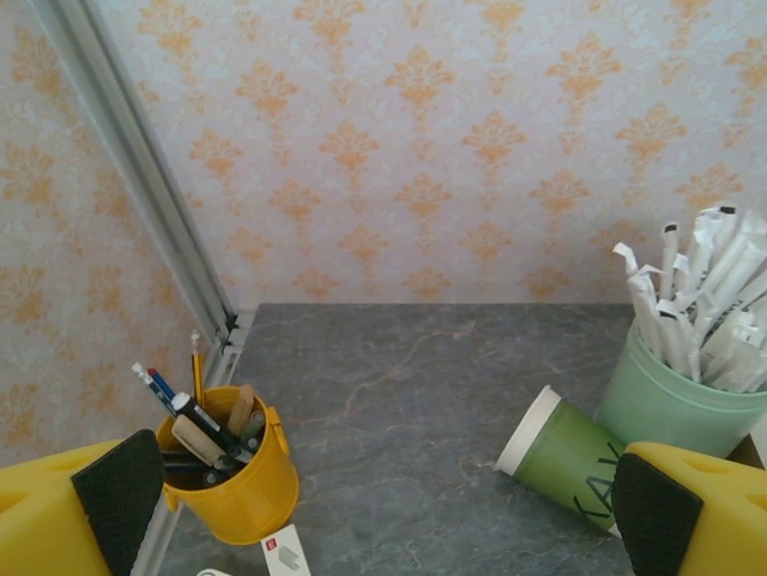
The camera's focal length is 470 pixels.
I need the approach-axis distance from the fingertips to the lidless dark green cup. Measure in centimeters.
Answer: 21.5 cm.
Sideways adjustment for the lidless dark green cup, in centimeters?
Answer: Right: 14.3 cm.
